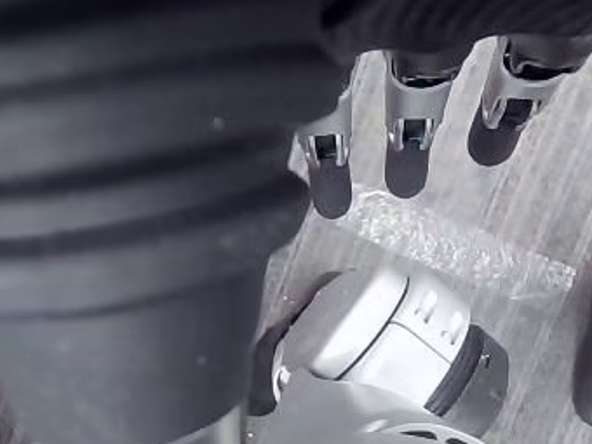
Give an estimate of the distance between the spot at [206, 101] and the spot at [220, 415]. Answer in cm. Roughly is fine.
4 centimeters

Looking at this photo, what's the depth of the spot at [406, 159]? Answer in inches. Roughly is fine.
8 inches

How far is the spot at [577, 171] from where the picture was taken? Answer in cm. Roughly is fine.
64 centimeters

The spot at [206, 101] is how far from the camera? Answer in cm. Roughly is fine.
5 centimeters

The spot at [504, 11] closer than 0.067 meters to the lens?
no

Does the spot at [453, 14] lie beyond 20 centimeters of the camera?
no

